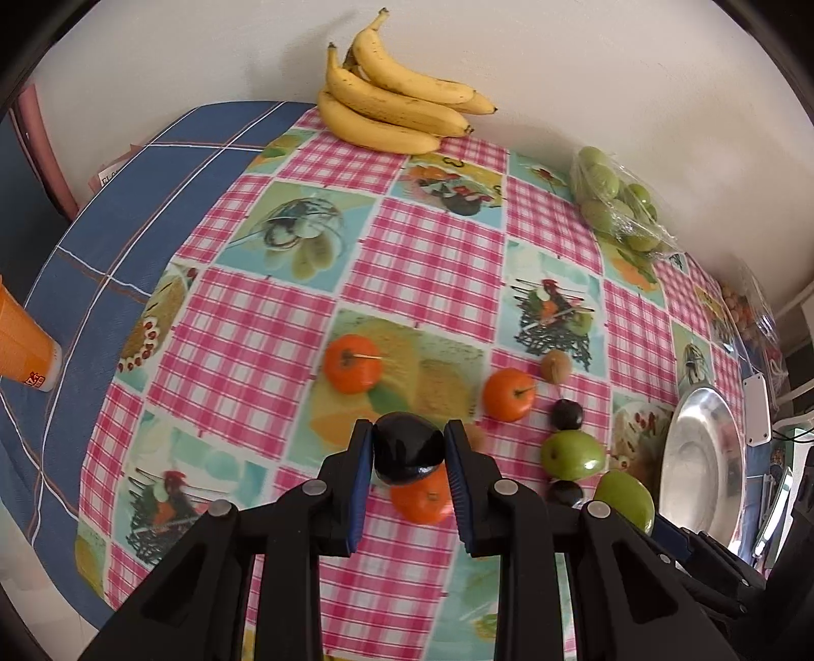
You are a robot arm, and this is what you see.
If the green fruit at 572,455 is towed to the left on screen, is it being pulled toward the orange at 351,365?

yes

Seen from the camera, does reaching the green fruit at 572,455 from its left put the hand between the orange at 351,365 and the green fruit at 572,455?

yes

